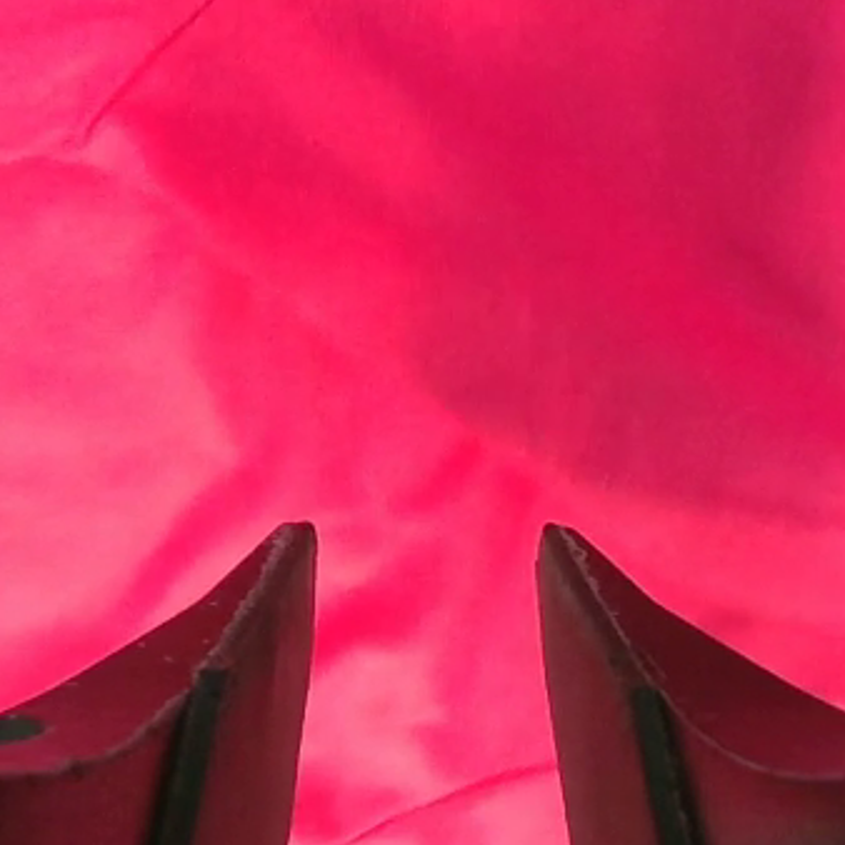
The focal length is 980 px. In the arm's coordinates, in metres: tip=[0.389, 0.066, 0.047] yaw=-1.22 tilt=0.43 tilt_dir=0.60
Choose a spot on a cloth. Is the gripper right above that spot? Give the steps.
Cloth: pixel (716, 191)
Where the gripper would land: (445, 445)
Gap right in the picture ≈ 0.043 m
Gap up in the picture ≈ 0.048 m
Picture right, in the arm's axes = (cos(yaw), sin(yaw)) = (cos(-1.22), sin(-1.22)) = (0.344, -0.939)
Picture up, in the arm's axes = (-sin(yaw), cos(yaw)) = (0.939, 0.344)
Move = gap right × picture right + gap up × picture up = 0.043 × (0.344, -0.939) + 0.048 × (0.939, 0.344) = (0.060, -0.024) m
Goal = tip + move = (0.389, 0.066) + (0.060, -0.024) = (0.449, 0.042) m
Distance to move = √(0.060² + (-0.024)²) = 0.065 m
Lined up (within 0.02 m)? 0.065 ≥ 0.02, so no
